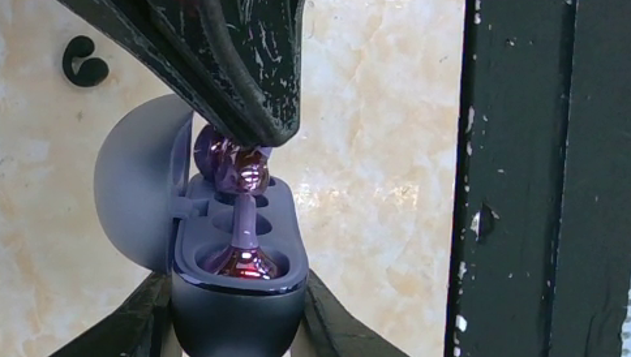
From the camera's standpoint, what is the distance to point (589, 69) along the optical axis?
37.2 centimetres

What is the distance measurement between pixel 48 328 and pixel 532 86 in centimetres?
32.0

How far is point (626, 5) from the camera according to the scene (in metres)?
0.377

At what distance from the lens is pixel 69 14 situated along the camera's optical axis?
0.292 metres

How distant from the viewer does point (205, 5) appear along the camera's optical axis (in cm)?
8.6

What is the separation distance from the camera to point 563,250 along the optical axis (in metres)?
0.374

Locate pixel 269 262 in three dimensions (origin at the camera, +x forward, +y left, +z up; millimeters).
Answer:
(109, 9, -16)

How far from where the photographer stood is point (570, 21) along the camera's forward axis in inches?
14.56

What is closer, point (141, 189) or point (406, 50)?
point (141, 189)

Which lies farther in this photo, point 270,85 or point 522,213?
point 522,213

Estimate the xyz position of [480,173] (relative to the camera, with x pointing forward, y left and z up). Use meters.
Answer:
(0.361, -0.099, 0.002)

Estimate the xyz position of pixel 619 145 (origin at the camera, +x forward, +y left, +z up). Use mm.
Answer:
(380, -187, 20)

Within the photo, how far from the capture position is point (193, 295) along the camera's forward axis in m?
0.102

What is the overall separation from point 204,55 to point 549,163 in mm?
319

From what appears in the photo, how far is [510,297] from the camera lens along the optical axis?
1.214 feet

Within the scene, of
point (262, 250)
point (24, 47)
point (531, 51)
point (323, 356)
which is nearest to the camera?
point (323, 356)

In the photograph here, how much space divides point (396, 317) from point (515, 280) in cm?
8.0

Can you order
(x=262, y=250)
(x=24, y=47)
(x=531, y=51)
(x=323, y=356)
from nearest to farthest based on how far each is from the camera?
(x=323, y=356), (x=262, y=250), (x=24, y=47), (x=531, y=51)

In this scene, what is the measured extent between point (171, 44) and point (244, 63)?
0.014 m

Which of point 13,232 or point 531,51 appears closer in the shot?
point 13,232

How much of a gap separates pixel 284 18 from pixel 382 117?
22.8cm

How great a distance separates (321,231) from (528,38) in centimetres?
17.1

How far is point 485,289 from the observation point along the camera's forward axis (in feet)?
1.200
